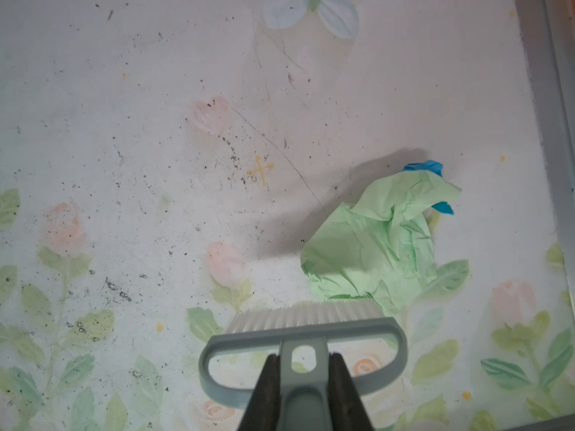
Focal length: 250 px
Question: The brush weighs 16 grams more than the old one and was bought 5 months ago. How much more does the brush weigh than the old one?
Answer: The brush weighs 16 grams more than the old one.

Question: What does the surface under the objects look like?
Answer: It is a pale whitish surface printed with flowers and green leaves.

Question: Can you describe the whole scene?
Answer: A grey-blue brush with white bristles is held in dark gripper fingers above a pale floral surface. A crumpled pale green scrap and a small blue scrap lie in front of it. Small dark specks are scattered over the surface, mostly on the left.

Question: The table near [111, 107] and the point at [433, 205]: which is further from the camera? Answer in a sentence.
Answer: The table near [111, 107], it's more distant.

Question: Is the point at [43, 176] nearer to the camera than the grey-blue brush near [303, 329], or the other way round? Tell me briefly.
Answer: the grey-blue brush near [303, 329]

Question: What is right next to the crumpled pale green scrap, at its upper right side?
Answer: A small bright blue scrap is next to it, partly tucked behind it.

